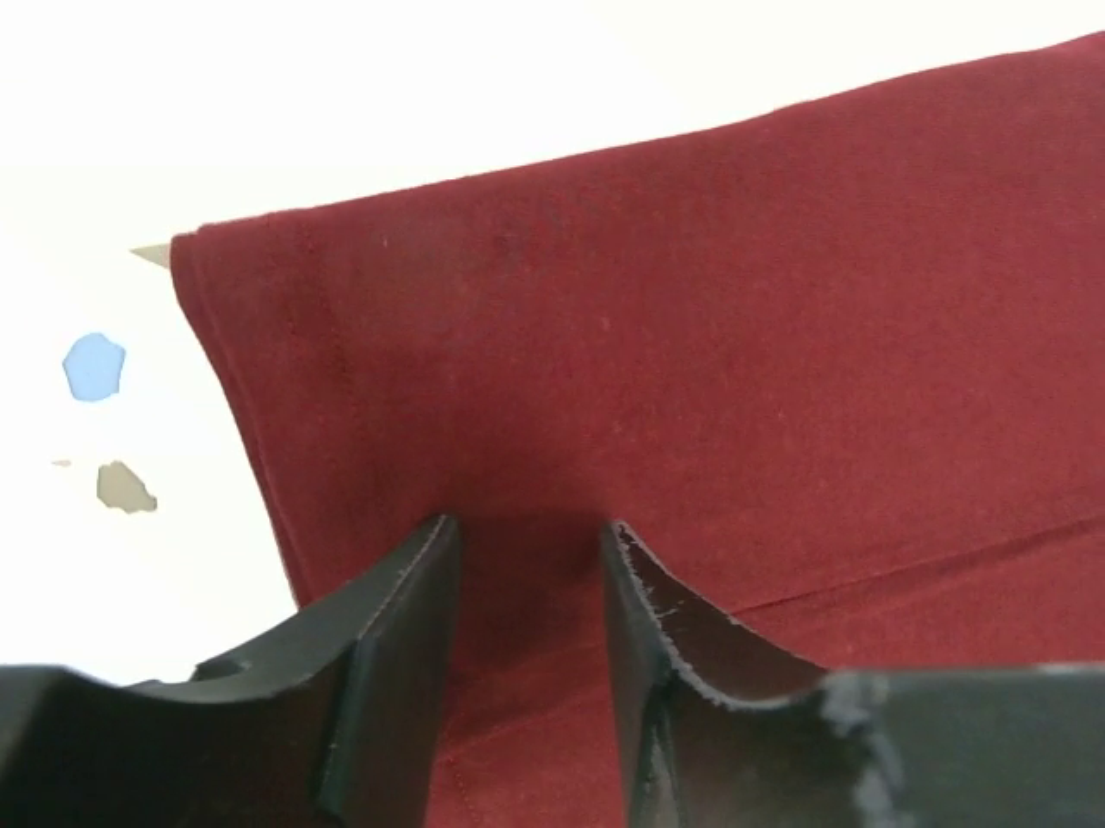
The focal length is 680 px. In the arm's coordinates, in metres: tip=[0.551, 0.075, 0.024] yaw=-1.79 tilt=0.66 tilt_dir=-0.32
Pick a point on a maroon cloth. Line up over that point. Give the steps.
Maroon cloth: at (791, 340)
Where the gripper would land: (524, 513)
Gap right in the picture ~ 0.063 m
Gap up in the picture ~ 0.042 m
Picture right, in the arm's axes = (cos(yaw), sin(yaw)) = (cos(-1.79), sin(-1.79)) = (-0.217, -0.976)
Picture up, in the arm's axes = (-sin(yaw), cos(yaw)) = (0.976, -0.217)
Move = gap right * picture right + gap up * picture up = 0.063 * (-0.217, -0.976) + 0.042 * (0.976, -0.217) = (0.027, -0.071) m
Goal = tip + move = (0.551, 0.075) + (0.027, -0.071) = (0.578, 0.004) m
Distance to move = sqrt(0.027**2 + (-0.071)**2) = 0.076 m
Lined up to begin with (within 0.02 m)? 0.076 >= 0.02, so no
